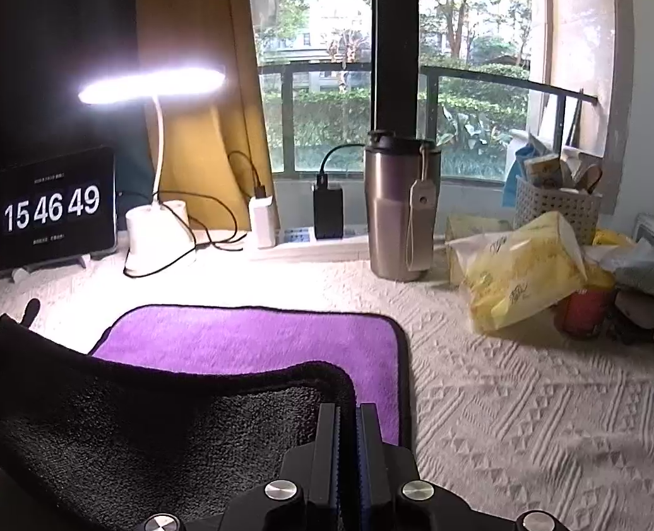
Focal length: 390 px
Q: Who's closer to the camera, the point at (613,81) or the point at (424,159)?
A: The point at (424,159).
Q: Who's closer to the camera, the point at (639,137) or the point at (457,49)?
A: The point at (639,137).
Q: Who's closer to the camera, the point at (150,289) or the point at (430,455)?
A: The point at (430,455).
